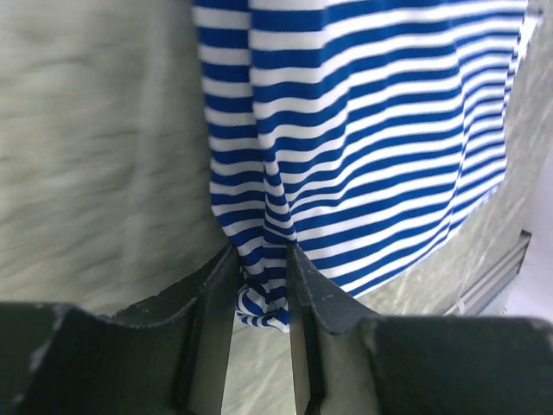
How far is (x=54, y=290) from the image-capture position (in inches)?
4.41

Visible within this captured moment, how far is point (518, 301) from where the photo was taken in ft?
1.71

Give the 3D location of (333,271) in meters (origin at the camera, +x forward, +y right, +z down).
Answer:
(0.158, 0.027, 0.029)

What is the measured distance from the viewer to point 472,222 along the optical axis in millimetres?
321

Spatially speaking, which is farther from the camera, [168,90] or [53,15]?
[168,90]

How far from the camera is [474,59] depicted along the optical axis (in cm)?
17.3

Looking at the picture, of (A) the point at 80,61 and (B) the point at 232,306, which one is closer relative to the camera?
(A) the point at 80,61

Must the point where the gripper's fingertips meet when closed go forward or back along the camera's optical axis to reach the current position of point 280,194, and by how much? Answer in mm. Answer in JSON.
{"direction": "back", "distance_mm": 23}

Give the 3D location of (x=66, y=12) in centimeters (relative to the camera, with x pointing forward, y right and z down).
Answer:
(8.7, -5.4, -5.2)

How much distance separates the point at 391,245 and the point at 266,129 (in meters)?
0.10

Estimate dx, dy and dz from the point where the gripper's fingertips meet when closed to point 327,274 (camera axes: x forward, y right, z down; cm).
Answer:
(0.8, 3.0, 1.2)

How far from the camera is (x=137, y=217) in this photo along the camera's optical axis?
0.394 feet

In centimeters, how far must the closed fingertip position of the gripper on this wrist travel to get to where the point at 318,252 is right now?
2.6

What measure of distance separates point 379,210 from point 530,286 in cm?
48.2

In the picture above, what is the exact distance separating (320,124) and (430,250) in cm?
11.8

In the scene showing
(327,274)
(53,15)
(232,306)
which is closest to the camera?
(53,15)

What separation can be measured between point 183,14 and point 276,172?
5.8cm

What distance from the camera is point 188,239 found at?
136 mm

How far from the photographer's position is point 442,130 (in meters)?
0.17

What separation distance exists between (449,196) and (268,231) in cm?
11.0

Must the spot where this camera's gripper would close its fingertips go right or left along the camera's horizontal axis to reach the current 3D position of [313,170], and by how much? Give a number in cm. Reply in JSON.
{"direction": "right", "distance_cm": 2.1}

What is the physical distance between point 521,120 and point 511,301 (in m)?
0.36

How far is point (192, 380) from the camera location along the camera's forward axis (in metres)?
0.07

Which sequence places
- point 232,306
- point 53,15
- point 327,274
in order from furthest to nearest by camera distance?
1. point 327,274
2. point 232,306
3. point 53,15

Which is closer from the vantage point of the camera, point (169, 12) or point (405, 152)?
point (169, 12)

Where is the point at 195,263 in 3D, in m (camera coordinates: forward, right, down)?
(0.143, -0.034, 0.023)

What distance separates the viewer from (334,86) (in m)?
0.12
